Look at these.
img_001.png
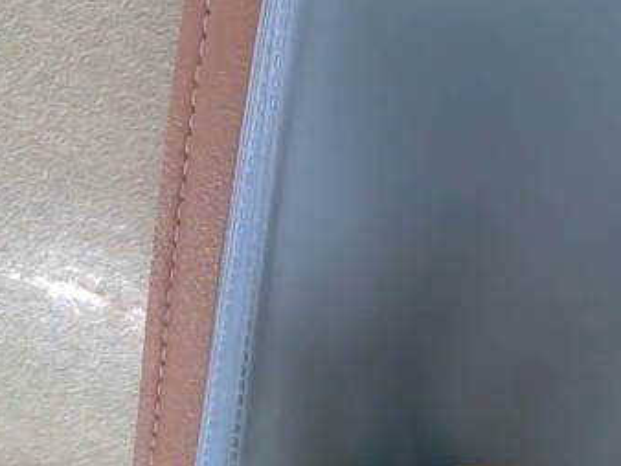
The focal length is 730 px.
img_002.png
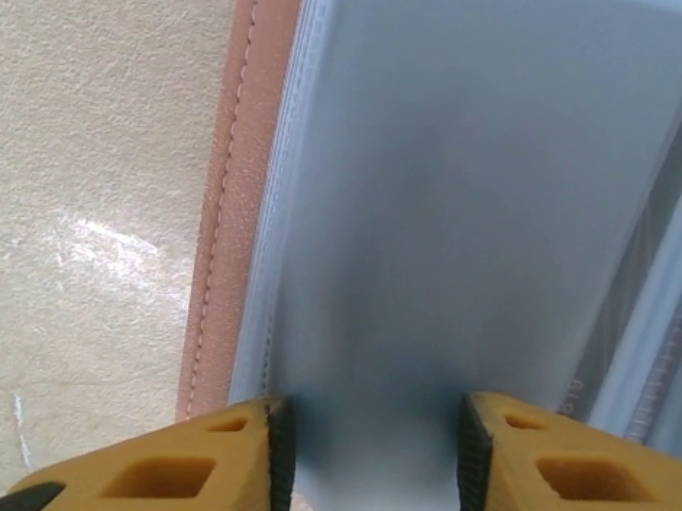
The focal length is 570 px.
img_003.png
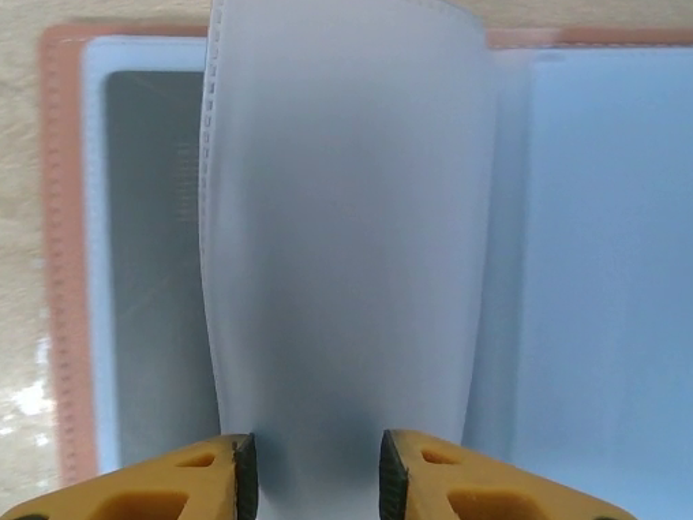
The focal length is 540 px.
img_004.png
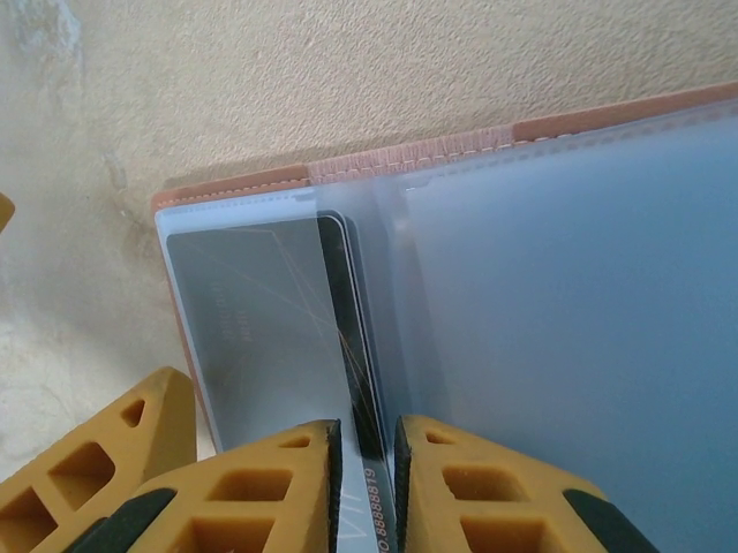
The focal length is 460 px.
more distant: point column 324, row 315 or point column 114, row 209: point column 114, row 209
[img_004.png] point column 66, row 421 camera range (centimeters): 22.6
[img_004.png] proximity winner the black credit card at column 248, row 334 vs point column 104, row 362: black credit card at column 248, row 334
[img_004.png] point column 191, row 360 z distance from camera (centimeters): 12.4
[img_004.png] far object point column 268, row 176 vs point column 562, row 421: point column 268, row 176
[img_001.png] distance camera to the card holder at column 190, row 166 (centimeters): 10.0
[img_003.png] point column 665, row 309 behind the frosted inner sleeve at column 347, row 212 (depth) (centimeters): 2.2
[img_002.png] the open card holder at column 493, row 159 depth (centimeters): 8.3
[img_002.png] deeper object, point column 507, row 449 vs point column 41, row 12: point column 41, row 12
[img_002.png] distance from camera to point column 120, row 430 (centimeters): 11.8
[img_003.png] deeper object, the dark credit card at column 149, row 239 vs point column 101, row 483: dark credit card at column 149, row 239
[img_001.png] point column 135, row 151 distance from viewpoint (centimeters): 10.1
